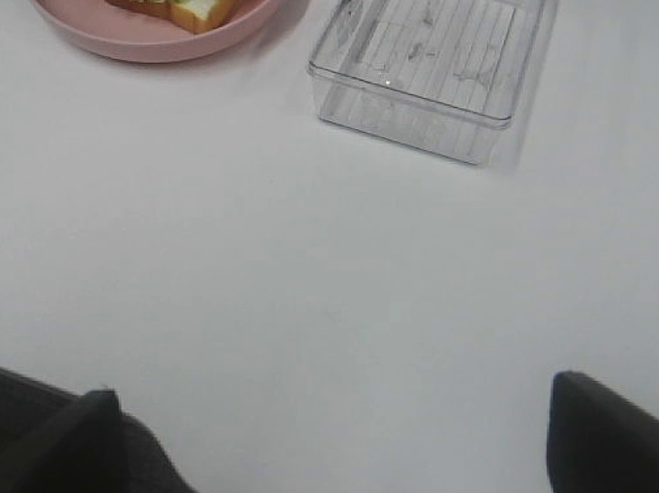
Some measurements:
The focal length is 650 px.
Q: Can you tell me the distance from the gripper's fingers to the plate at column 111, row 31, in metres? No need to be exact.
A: Approx. 0.42m.
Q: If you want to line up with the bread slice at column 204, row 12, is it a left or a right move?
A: Left.
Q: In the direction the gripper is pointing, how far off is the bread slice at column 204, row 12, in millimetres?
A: Approx. 388mm.
